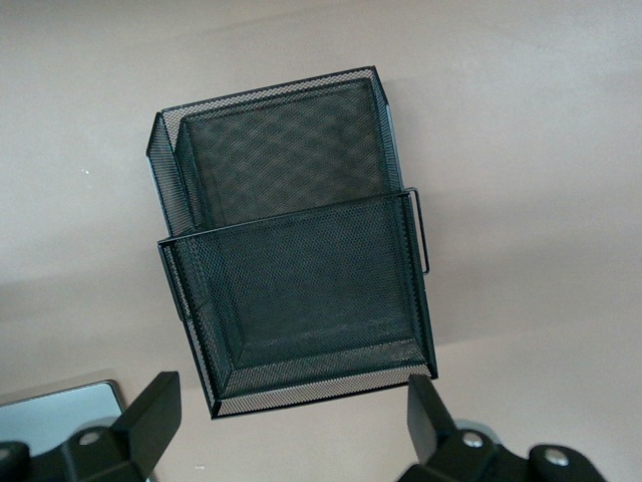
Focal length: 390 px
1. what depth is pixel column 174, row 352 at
56.4cm
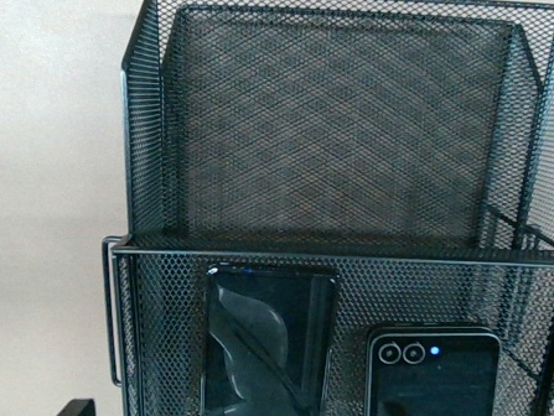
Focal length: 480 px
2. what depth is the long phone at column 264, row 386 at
26.1cm
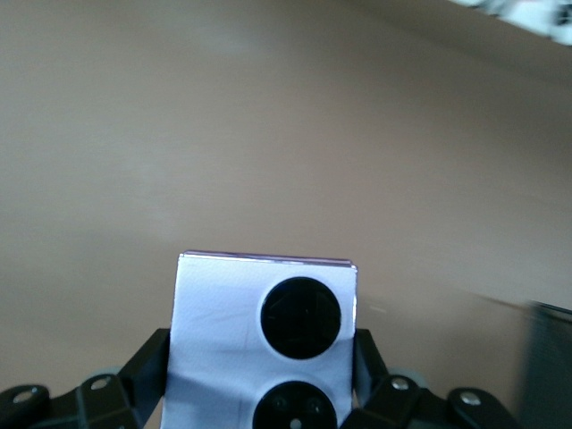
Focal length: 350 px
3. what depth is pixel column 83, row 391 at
10.6cm
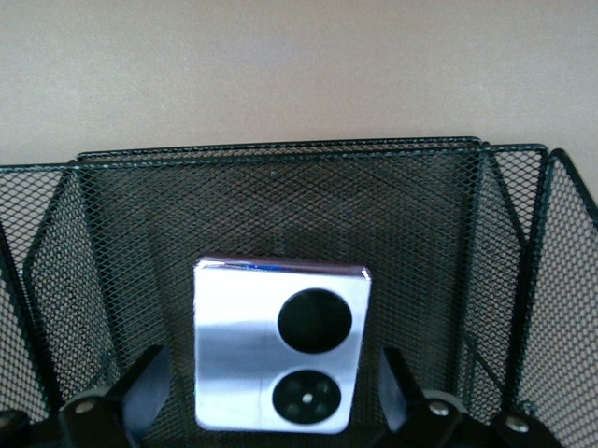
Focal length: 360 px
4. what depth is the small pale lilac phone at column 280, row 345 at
15.6cm
